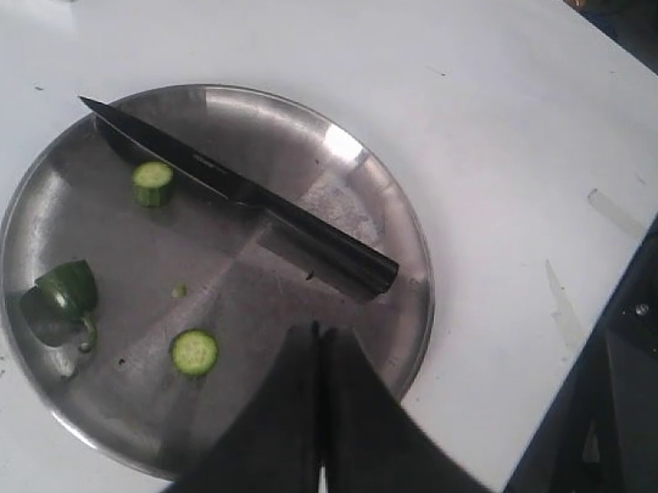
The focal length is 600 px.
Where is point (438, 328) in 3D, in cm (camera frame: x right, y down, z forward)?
(7.4, 5.5, 41.3)

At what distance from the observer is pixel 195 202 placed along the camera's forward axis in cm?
39.6

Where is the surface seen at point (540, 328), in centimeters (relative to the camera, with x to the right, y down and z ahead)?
(15.1, 5.8, 44.1)

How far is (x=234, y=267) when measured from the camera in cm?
38.4

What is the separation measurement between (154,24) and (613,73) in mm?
469

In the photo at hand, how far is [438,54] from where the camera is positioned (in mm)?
564

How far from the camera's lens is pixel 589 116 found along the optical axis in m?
0.584

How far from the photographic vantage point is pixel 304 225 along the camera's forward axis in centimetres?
39.9

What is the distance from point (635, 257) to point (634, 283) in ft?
0.088

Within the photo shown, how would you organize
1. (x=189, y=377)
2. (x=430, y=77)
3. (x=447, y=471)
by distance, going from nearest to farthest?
(x=447, y=471) → (x=189, y=377) → (x=430, y=77)

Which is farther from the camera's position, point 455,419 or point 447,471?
point 455,419

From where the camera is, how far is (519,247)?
0.473 metres

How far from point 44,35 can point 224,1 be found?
0.154m

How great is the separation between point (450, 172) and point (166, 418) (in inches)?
11.41

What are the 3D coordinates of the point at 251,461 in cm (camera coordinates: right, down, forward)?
(-0.9, 2.6, 7.3)

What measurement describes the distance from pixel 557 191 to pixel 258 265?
0.279m

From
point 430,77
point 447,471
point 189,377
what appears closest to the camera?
point 447,471

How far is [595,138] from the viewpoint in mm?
570

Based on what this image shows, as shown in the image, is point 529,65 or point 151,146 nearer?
point 151,146

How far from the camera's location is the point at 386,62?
1.759ft

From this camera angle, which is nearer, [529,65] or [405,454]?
[405,454]

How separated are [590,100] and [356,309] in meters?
0.367

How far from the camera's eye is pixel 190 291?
0.369m
